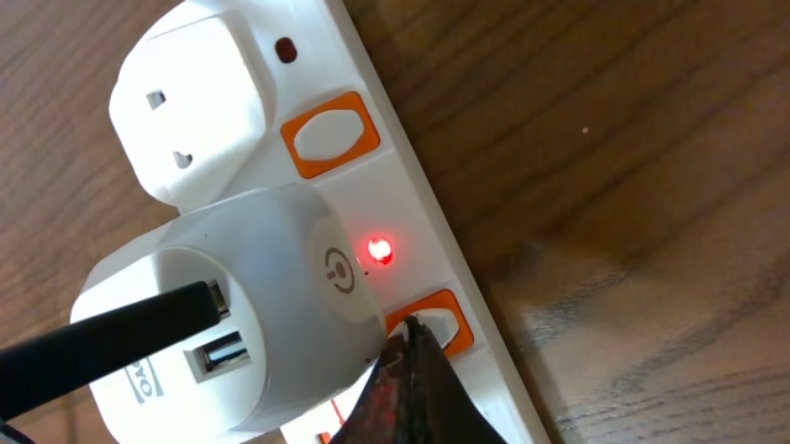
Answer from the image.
What is the camera-relative position of the orange switch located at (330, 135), in cm, with the axes x right, y up, z backward? [-1.6, 2.2, -10.3]
Where is the plug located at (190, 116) located with respect to the camera? Answer as x, y, z in cm, with axes x right, y up, z backward. [-5.4, 2.8, -10.7]
pos of the white adapter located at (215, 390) relative to cam, x right, y up, z backward, in cm [-3.5, -3.4, -7.9]
